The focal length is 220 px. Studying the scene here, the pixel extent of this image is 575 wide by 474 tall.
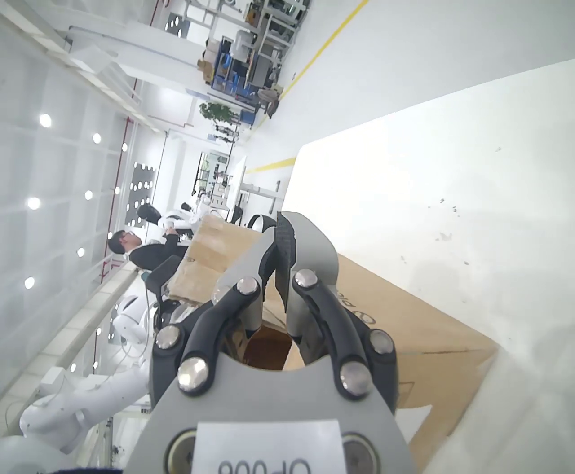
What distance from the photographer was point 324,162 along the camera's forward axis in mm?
599

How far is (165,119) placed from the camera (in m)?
7.265

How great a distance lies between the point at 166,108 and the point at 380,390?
8.995m

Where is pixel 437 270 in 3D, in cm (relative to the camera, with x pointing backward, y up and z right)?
(-25.0, -5.1, 18.9)

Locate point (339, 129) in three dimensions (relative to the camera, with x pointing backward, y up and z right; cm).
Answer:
(-178.4, 83.0, 49.7)

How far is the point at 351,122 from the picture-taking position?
162.5 centimetres

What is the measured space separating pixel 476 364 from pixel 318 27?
3.915 meters

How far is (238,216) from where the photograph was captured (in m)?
4.522

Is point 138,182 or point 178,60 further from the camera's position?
point 138,182

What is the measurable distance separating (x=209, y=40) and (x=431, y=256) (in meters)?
6.909

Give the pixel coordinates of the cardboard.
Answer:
(404, 323)

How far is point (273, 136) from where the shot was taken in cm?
390.2

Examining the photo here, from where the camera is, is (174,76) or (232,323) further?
(174,76)

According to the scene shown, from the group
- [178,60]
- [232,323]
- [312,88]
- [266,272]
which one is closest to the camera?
[232,323]

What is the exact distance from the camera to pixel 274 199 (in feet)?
9.581

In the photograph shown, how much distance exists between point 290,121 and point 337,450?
11.550 ft

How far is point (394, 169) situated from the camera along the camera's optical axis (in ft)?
1.138

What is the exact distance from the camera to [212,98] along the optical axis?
19.356 ft
